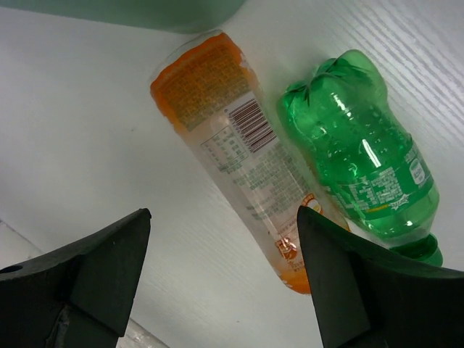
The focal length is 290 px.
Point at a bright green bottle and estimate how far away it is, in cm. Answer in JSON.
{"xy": [367, 163], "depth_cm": 15.6}
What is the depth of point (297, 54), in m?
0.196
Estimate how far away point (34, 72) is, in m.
0.240
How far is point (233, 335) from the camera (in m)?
0.302
